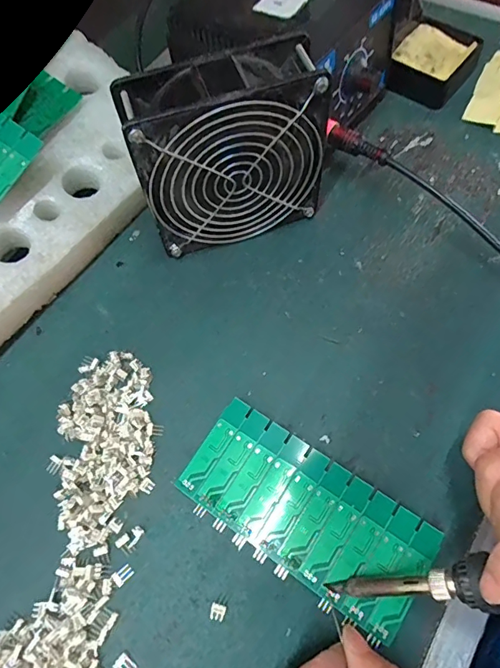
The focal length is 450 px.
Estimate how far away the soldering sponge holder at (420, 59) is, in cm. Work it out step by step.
Edge pixels: (450, 25), (415, 102)
Real span ≈ 7.4 cm
Span in pixels = √((450 - 415)² + (102 - 25)²) = 85 px
Distance from the camera = focal length × real span / span in pixels = 450 × 7.4 / 85 = 39.2 cm
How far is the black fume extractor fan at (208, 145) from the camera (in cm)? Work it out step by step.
Edge pixels: (126, 145), (331, 91)
Real span ≈ 14.0 cm
Span in pixels = √((331 - 126)² + (145 - 91)²) = 212 px
Distance from the camera = focal length × real span / span in pixels = 450 × 14.0 / 212 = 29.7 cm
